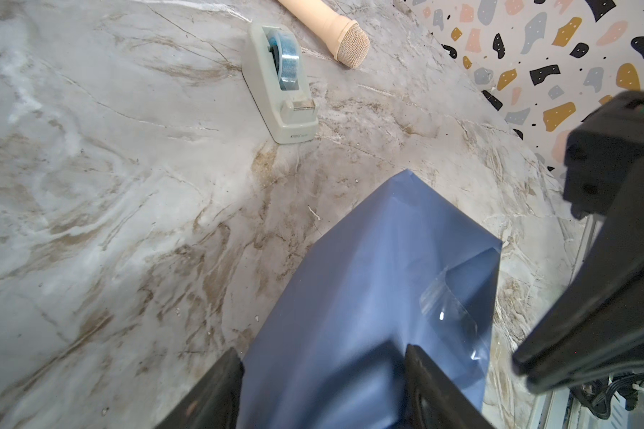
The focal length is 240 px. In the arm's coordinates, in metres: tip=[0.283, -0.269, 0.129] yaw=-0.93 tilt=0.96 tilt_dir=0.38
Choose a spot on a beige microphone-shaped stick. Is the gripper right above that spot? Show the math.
Beige microphone-shaped stick: pixel (346, 40)
Where the gripper would land: (321, 366)
Offset right in the image ≈ 0.064 m
Offset up in the image ≈ 0.360 m
Image right, in the arm's axes = (cos(yaw), sin(yaw)) = (cos(-0.93), sin(-0.93)) = (0.598, -0.802)
Image up, in the arm's axes = (-sin(yaw), cos(yaw)) = (0.802, 0.598)
Move = offset right · image right + offset up · image up = 0.064 · (0.598, -0.802) + 0.360 · (0.802, 0.598) = (0.327, 0.164) m
Goal = tip + move = (0.283, -0.269) + (0.327, 0.164) = (0.610, -0.105) m
Length of the move = √(0.327² + 0.164²) = 0.366 m
Lined up (within 0.02 m)? 0.366 ≥ 0.02, so no
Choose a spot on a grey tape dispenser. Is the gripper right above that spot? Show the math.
Grey tape dispenser: pixel (274, 74)
Where the gripper would land: (321, 366)
Offset right in the image ≈ -0.025 m
Offset up in the image ≈ 0.251 m
Image right, in the arm's axes = (cos(yaw), sin(yaw)) = (cos(-0.93), sin(-0.93)) = (0.598, -0.802)
Image up, in the arm's axes = (-sin(yaw), cos(yaw)) = (0.802, 0.598)
Move = offset right · image right + offset up · image up = -0.025 · (0.598, -0.802) + 0.251 · (0.802, 0.598) = (0.186, 0.170) m
Goal = tip + move = (0.283, -0.269) + (0.186, 0.170) = (0.469, -0.099) m
Length of the move = √(0.186² + 0.170²) = 0.252 m
Lined up (within 0.02 m)? 0.252 ≥ 0.02, so no
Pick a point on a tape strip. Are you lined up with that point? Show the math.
Tape strip: pixel (282, 40)
Where the gripper would land: (321, 366)
Offset right in the image ≈ -0.023 m
Offset up in the image ≈ 0.264 m
Image right, in the arm's axes = (cos(yaw), sin(yaw)) = (cos(-0.93), sin(-0.93)) = (0.598, -0.802)
Image up, in the arm's axes = (-sin(yaw), cos(yaw)) = (0.802, 0.598)
Move = offset right · image right + offset up · image up = -0.023 · (0.598, -0.802) + 0.264 · (0.802, 0.598) = (0.198, 0.176) m
Goal = tip + move = (0.283, -0.269) + (0.198, 0.176) = (0.481, -0.093) m
Length of the move = √(0.198² + 0.176²) = 0.265 m
Lined up (within 0.02 m)? 0.265 ≥ 0.02, so no
